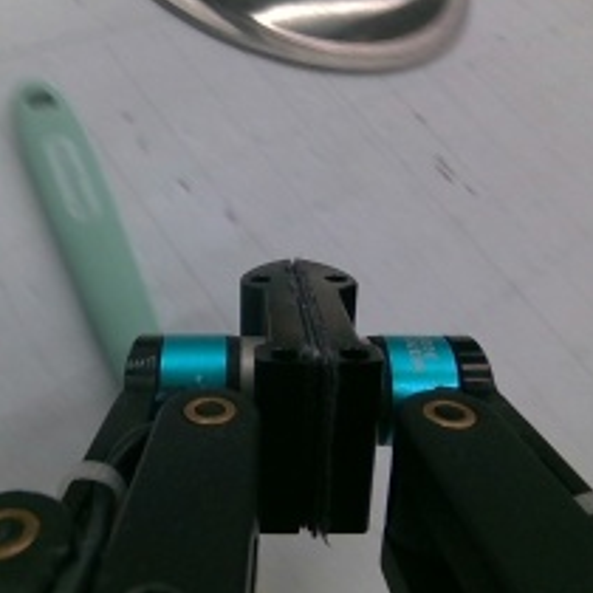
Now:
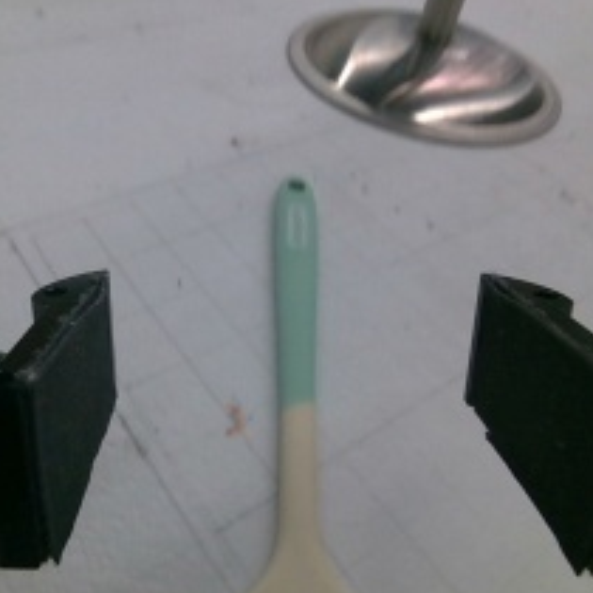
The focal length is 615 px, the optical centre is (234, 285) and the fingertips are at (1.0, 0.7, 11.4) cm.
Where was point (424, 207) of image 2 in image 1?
[230, 181]
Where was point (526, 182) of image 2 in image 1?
[393, 140]
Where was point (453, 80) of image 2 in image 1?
out of view
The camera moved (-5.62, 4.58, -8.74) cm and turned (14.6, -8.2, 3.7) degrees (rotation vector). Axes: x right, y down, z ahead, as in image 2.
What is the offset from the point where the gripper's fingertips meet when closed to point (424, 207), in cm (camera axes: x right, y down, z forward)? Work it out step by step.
Match in image 1: (230, 181)
Lens distortion: small
Without the rotation = (230, 181) rotated by (-14.6, 8.2, -3.7) degrees = (317, 336)
Shift in y = 336 − 207 = 129 px
Pixels from centre = 336 − 285 = 51 px
Depth = (focal length × move down − pixels from centre × move ahead) ÷ shift = (615 × 4.58 − 51 × (-8.74)) ÷ 129 = (2816.7 − (-445.74)) ÷ 129 = 3262.44 ÷ 129 = 25.3 cm
Right of the camera = (x − centre x) × depth ÷ focal length = (424 − 234) × 25.3 ÷ 615 = 7.8 cm
Down from the camera = (y − centre y) × depth ÷ focal length = (207 − 285) × 25.3 ÷ 615 = -3.2 cm
Offset = (right, down, depth) − fingertips = (7.8, -3.2, 25.3) − (1.0, 0.7, 11.4) = (6.8, -3.9, 13.9) cm
If I closed now, would that point be between the fingertips? no
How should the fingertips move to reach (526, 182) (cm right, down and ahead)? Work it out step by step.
Match in image 1: (393, 140)
Lens distortion: small
Without the rotation = (393, 140) rotated by (-14.6, 8.2, -3.7) degrees = (480, 284)
Shift in y = 284 − 182 = 102 px
Pixels from centre = 284 − 285 = -1 px
Depth = (focal length × move down − pixels from centre × move ahead) ÷ shift = (615 × 4.58 − (-1) × (-8.74)) ÷ 102 = (2816.7 − 8.74) ÷ 102 = 2807.96 ÷ 102 = 27.5 cm
Right of the camera = (x − centre x) × depth ÷ focal length = (526 − 234) × 27.5 ÷ 615 = 13.1 cm
Down from the camera = (y − centre y) × depth ÷ focal length = (182 − 285) × 27.5 ÷ 615 = -4.6 cm
Offset = (right, down, depth) − fingertips = (13.1, -4.6, 27.5) − (1.0, 0.7, 11.4) = (12.1, -5.3, 16.1) cm
If I closed now, would that point be between the fingertips? no
